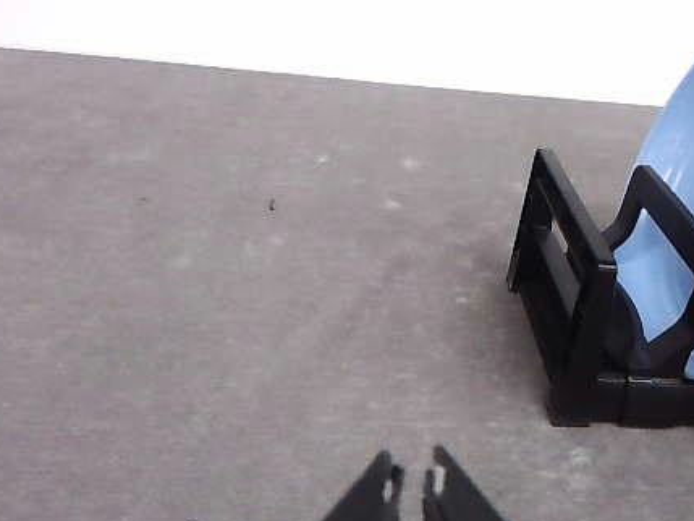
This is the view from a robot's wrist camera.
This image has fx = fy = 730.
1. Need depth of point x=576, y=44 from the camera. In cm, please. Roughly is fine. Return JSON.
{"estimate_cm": 70}
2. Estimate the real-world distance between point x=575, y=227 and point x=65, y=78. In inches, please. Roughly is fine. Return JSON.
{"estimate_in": 20}
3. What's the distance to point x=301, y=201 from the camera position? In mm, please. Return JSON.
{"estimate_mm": 481}
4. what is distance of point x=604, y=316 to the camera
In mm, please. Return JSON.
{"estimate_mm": 282}
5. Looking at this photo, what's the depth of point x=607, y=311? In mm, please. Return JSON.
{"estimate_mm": 280}
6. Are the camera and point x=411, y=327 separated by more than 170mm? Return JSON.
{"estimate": true}
